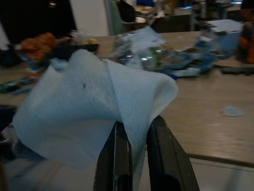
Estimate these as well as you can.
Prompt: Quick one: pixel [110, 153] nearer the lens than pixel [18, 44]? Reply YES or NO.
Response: YES.

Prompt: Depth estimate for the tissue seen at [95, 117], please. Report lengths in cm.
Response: 9.8

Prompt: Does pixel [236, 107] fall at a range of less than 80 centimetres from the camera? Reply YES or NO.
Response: YES.

